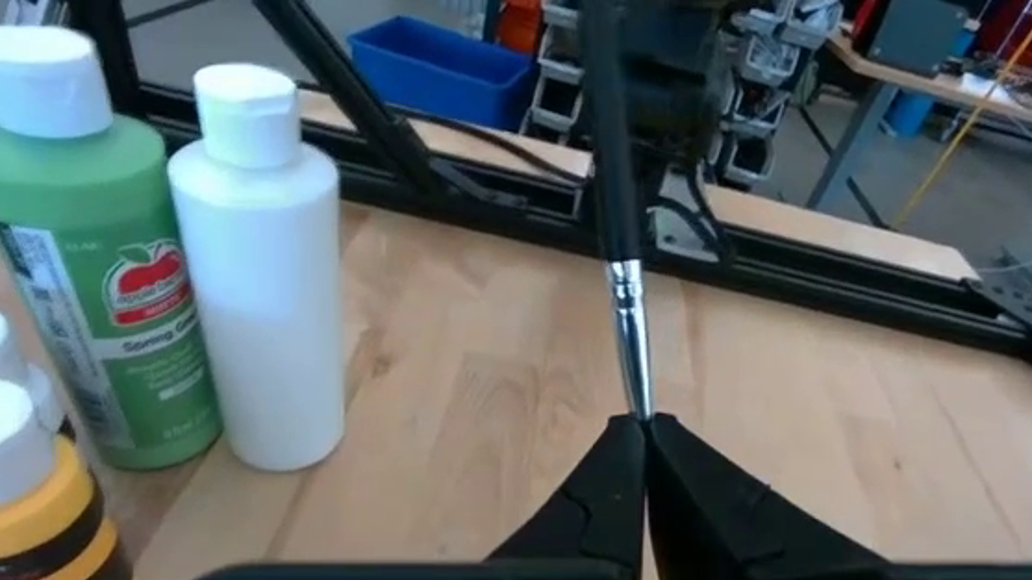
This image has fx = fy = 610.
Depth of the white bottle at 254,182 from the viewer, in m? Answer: 0.182 m or so.
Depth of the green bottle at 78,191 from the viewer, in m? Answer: 0.170 m or so.
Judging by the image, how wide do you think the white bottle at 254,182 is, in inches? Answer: That'd be about 1.9 in.
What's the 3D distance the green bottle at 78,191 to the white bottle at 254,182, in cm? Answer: I get 4.6 cm.
